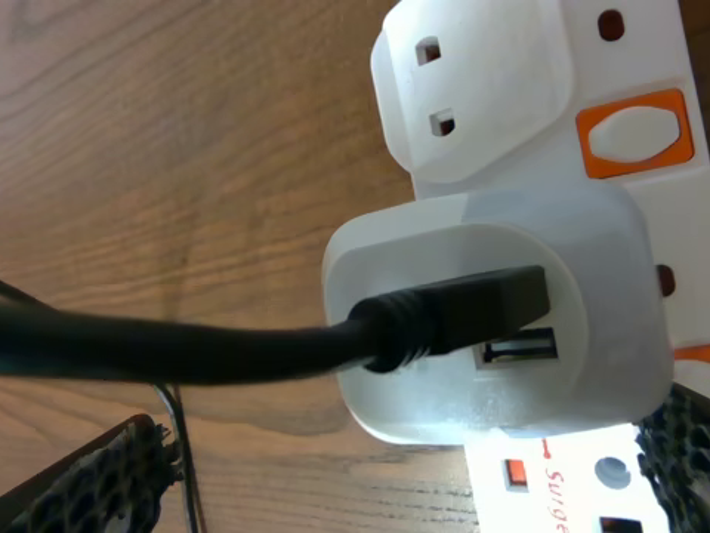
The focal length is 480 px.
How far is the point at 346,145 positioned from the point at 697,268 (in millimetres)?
110

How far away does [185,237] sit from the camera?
0.218 metres

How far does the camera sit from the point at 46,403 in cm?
31.1

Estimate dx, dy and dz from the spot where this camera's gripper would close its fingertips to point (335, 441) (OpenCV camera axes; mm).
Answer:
(-13, 32, 87)

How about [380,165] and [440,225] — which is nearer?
[440,225]

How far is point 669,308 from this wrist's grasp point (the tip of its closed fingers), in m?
0.065

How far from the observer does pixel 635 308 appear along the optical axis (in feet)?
0.245

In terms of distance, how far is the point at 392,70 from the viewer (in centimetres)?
12.3

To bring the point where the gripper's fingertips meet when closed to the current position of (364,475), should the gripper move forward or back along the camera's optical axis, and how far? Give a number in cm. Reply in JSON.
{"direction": "forward", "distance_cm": 8.1}

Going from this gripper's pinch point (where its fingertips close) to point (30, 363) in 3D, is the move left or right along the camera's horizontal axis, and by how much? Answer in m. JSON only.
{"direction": "left", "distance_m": 0.027}

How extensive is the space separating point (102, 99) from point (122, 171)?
0.124ft

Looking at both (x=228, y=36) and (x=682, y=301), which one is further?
(x=228, y=36)

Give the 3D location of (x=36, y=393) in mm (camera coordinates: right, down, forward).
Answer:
(-202, 81, 317)

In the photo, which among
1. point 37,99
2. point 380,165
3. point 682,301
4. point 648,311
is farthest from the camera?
point 37,99

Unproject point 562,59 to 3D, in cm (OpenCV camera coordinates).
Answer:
(4.6, -4.5, 10.2)

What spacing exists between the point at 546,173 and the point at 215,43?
0.151 meters

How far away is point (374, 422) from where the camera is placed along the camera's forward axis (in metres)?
0.104

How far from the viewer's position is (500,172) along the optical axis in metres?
0.111

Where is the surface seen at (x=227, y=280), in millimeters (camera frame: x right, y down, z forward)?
(-53, 6, 206)

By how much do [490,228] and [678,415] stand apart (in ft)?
0.149

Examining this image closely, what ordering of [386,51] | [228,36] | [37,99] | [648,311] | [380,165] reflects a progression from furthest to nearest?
[37,99] → [228,36] → [380,165] → [386,51] → [648,311]

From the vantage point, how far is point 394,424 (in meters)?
0.100

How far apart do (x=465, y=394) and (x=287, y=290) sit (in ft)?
0.363

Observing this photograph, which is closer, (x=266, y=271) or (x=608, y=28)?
(x=608, y=28)

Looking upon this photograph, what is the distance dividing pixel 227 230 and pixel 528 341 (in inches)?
5.91

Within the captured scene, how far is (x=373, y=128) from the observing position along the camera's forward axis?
0.159 meters

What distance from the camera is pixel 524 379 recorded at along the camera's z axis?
0.081m
